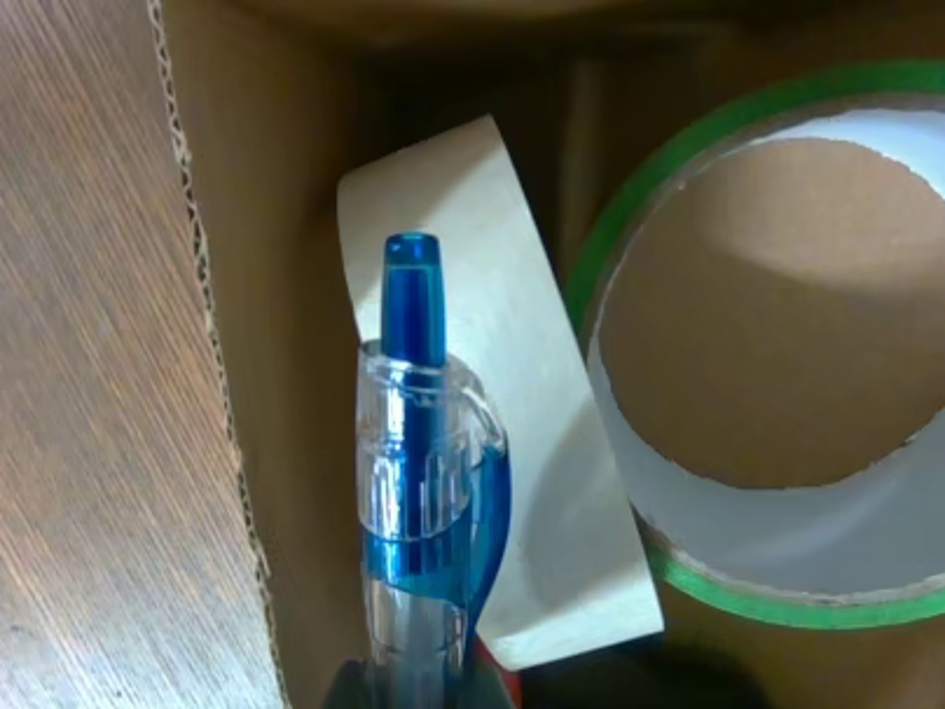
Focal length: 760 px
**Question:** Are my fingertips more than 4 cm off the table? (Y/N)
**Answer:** Y.

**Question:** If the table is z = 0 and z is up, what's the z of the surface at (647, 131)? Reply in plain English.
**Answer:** It's 0.0 cm up.

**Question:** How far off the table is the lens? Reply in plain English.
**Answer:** It's 17.9 cm up.

